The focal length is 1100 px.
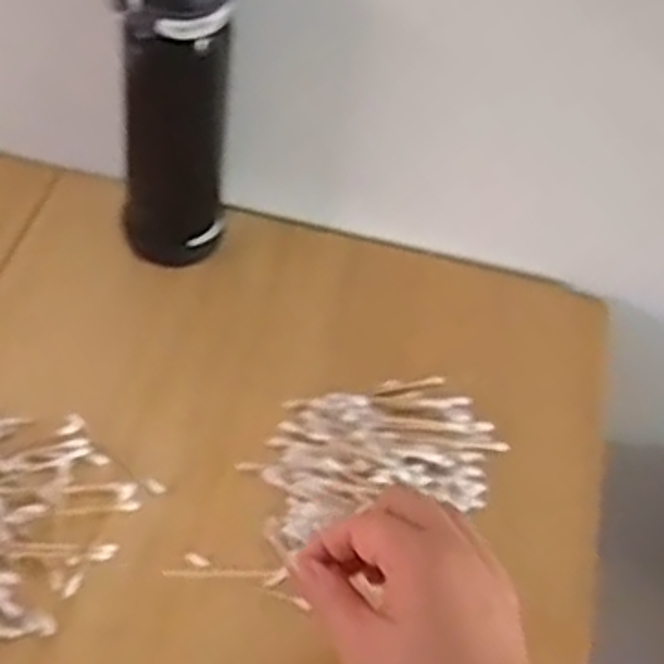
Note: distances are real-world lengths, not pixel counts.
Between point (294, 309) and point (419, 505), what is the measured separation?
0.695 feet

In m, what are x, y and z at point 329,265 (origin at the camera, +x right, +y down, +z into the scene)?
(-0.002, -0.043, 0.709)

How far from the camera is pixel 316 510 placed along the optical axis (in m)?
0.59

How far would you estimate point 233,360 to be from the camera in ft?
2.17

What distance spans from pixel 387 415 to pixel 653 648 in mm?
571

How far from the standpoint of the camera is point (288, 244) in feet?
2.36

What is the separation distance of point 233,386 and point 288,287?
0.08 meters

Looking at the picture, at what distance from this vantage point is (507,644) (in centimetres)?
47.0

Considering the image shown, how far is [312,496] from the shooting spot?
1.951 ft

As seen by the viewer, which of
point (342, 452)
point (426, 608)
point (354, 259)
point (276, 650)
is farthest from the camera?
point (354, 259)

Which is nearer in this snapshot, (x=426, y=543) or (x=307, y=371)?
(x=426, y=543)

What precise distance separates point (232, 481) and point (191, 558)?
0.05 meters

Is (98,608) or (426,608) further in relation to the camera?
(98,608)

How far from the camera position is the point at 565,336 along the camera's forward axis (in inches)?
27.72

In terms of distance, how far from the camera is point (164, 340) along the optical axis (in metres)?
0.67

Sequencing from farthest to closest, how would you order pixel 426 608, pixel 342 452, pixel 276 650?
pixel 342 452 > pixel 276 650 > pixel 426 608

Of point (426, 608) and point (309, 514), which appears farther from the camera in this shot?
point (309, 514)

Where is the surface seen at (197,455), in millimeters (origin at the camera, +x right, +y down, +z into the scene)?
(-76, 70, 619)

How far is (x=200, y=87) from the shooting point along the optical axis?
61.5cm

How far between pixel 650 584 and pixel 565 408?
1.530 ft

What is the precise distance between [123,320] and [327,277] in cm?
13.2

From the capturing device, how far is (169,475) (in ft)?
2.00

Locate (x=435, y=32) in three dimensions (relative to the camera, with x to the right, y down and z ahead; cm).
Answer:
(6.4, -18.6, 67.9)
